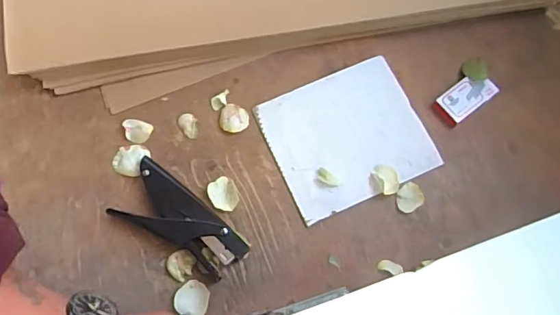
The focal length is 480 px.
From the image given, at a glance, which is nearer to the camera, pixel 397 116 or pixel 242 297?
pixel 242 297

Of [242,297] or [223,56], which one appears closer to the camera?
[242,297]

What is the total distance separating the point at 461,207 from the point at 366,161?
0.116 m

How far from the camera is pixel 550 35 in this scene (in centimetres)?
60.9

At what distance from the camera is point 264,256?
52.3 centimetres

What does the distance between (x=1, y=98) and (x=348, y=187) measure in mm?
420

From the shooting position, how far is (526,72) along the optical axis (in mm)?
596

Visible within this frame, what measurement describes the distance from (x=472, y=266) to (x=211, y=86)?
1.198 ft

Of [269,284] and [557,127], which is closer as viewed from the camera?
[269,284]

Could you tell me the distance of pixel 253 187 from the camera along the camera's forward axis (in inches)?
21.50

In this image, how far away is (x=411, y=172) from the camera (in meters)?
0.548

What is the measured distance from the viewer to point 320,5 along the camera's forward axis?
56.1 centimetres

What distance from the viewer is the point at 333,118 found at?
1.858 feet

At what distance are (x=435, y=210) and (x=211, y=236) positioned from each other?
0.814 feet

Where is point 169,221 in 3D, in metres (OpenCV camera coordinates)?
(-0.117, 0.068, 0.507)

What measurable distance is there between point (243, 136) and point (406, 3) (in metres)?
0.247

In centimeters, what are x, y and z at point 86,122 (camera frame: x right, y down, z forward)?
(-22.8, -4.2, 56.7)

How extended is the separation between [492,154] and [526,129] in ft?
0.175

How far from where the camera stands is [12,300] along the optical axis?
348 millimetres

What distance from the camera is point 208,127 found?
0.569 meters

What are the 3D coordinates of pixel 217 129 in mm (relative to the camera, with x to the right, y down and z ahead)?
(-74, -34, 569)
